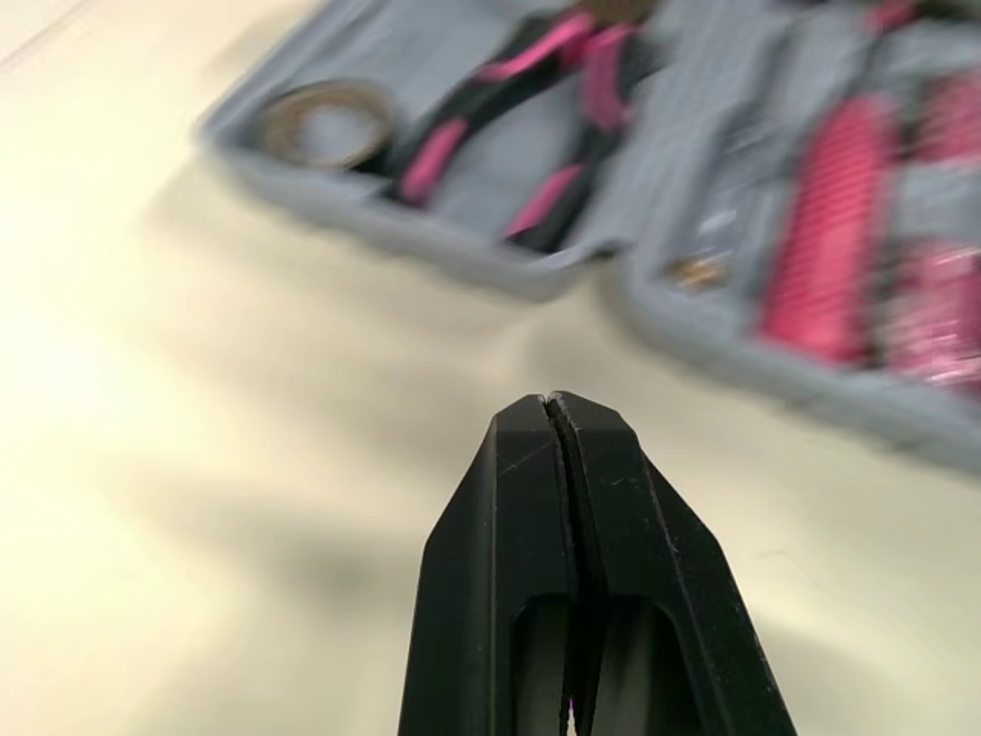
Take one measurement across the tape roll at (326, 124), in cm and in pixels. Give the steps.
Real span ≈ 4.1 cm
Endpoints: (259, 122), (394, 126)
Apparent span = √((394 − 259)² + (126 − 122)²) = 135 px
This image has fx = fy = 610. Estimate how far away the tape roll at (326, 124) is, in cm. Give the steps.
Distance = focal length × real span ÷ apparent span = 610 × 4.1 ÷ 135 = 18.5 cm
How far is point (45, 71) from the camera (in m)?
0.216
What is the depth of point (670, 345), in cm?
15.4
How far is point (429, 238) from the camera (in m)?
0.161
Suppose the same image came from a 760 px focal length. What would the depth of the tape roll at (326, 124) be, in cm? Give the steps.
Distance = focal length × real span ÷ apparent span = 760 × 4.1 ÷ 135 = 23.1 cm
